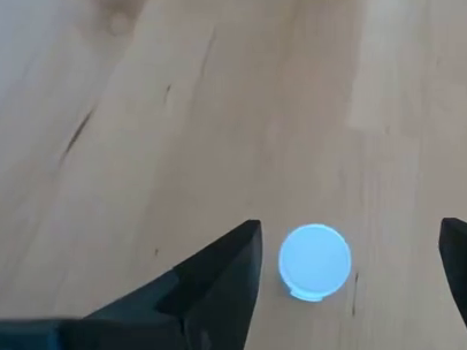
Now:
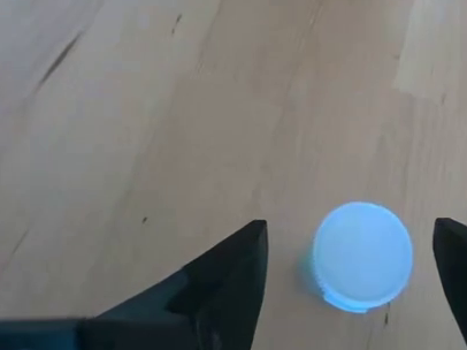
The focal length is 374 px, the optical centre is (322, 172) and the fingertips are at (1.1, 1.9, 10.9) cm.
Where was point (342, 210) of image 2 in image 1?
[296, 232]
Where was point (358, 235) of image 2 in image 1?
[311, 249]
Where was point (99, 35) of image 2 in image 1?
[108, 106]
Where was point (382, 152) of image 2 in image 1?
[340, 179]
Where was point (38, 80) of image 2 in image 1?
[65, 148]
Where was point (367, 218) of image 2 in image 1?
[317, 236]
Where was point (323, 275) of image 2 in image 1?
[289, 278]
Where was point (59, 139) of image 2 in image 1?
[86, 191]
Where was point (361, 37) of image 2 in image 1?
[318, 87]
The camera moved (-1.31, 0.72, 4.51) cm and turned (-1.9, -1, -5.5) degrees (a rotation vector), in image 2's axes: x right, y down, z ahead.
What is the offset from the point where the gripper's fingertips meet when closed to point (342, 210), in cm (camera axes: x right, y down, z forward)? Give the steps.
In image 1: (296, 232)
Lens distortion: small
Corrected for the turn = (296, 232) rotated by (1.9, 1, 5.5) degrees = (298, 217)
Parallax in x = 298 − 342 = -44 px
Pixels from centre = 298 − 322 = -24 px
Depth = (focal length × move right − pixels from centre × move ahead) / parallax = (374 × (-1.31) − (-24) × 4.51) / (-44) = (-489.94 − (-108.24)) / (-44) = -381.7 / (-44) = 8.7 cm
Right of the camera = (x − centre x) × depth / focal length = (342 − 322) × 8.7 / 374 = 0.5 cm
Down from the camera = (y − centre y) × depth / focal length = (210 − 172) × 8.7 / 374 = 0.9 cm
From the fingertips = (right, down, depth) − fingertips = (0.5, 0.9, 8.7) − (1.1, 1.9, 10.9) = (-0.6, -1.0, -2.2) cm
Between the fingers? maybe
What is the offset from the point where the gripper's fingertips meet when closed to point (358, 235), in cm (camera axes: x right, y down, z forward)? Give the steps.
In image 1: (311, 249)
Lens distortion: small
Corrected for the turn = (311, 249) rotated by (1.9, 1, 5.5) degrees = (311, 235)
Parallax in x = 311 − 358 = -47 px
Pixels from centre = 311 − 322 = -11 px
Depth = (focal length × move right − pixels from centre × move ahead) / parallax = (374 × (-1.31) − (-11) × 4.51) / (-47) = (-489.94 − (-49.61)) / (-47) = -440.33 / (-47) = 9.4 cm
Right of the camera = (x − centre x) × depth / focal length = (358 − 322) × 9.4 / 374 = 0.9 cm
Down from the camera = (y − centre y) × depth / focal length = (235 − 172) × 9.4 / 374 = 1.6 cm
From the fingertips = (right, down, depth) − fingertips = (0.9, 1.6, 9.4) − (1.1, 1.9, 10.9) = (-0.2, -0.3, -1.5) cm
Between the fingers? yes
